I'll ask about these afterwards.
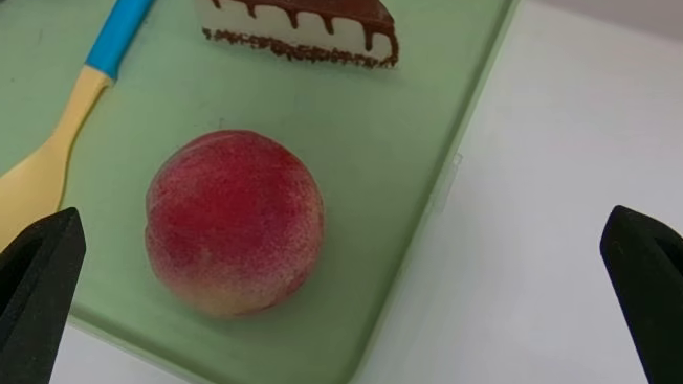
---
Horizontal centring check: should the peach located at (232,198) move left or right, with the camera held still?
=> right
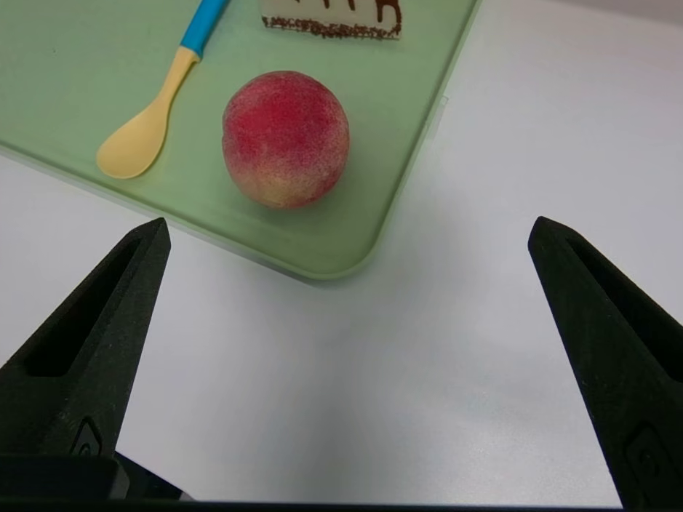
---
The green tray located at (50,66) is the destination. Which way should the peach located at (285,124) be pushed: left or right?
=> left
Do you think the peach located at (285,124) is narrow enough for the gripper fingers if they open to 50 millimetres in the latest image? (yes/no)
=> no
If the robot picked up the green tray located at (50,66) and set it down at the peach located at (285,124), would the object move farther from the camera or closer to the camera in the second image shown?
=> closer
